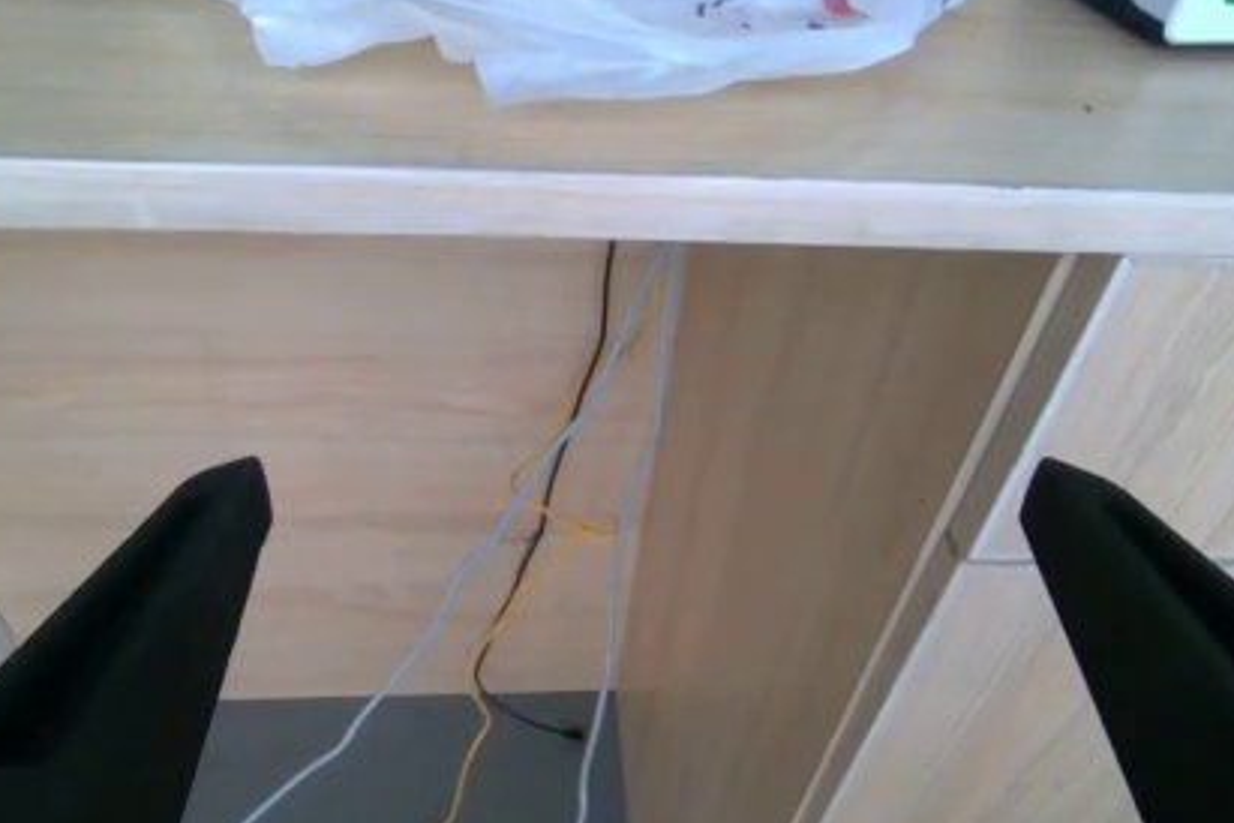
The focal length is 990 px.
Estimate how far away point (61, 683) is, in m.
0.090
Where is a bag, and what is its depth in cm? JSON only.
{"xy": [565, 31], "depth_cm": 24.2}
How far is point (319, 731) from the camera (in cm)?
120.3
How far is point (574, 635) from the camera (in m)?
1.154
